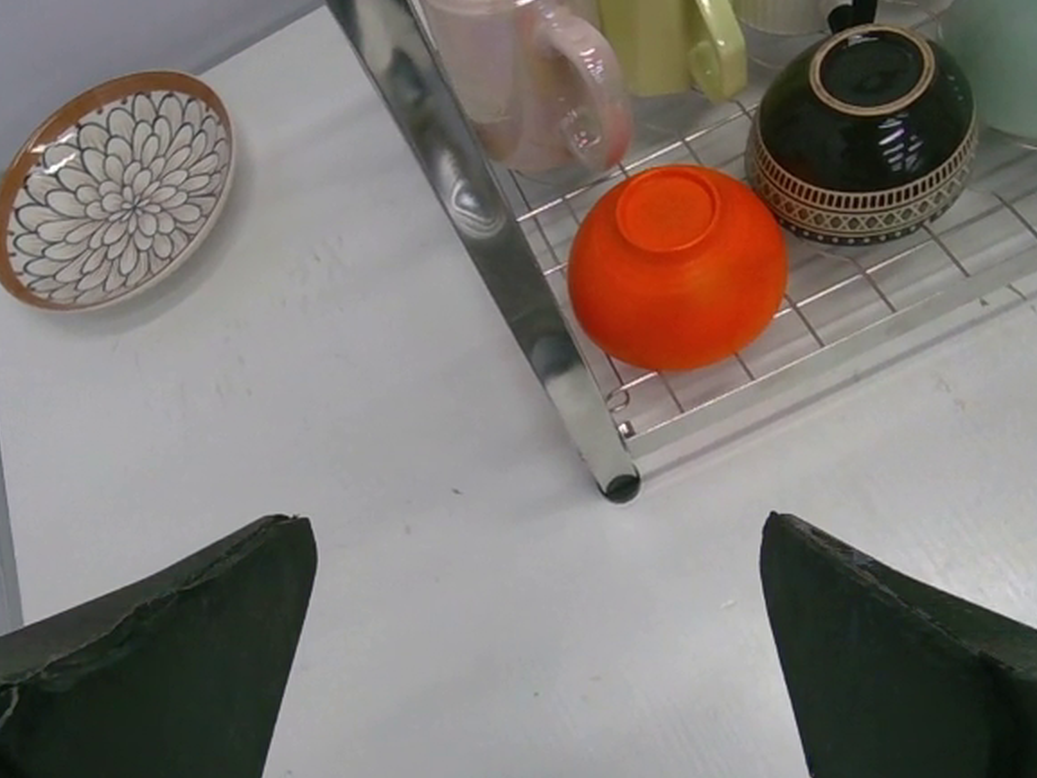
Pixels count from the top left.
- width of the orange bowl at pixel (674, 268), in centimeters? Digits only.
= 10.7
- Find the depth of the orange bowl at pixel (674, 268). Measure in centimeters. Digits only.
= 35.3
